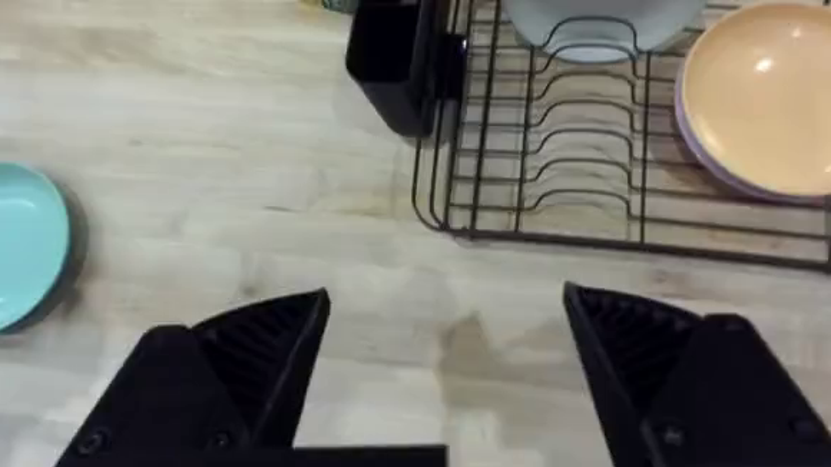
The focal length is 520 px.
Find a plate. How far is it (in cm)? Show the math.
Position in the image: (16, 247)
Edge pixels: (22, 166), (22, 317)
Apparent size = 317 - 166 = 151 px
Actual size: about 15.3 cm
Depth = focal length * actual size / apparent size = 520 * 15.3 / 151 = 52.7 cm
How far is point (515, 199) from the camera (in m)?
0.495
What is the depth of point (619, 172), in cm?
49.1
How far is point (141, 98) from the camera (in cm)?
55.8
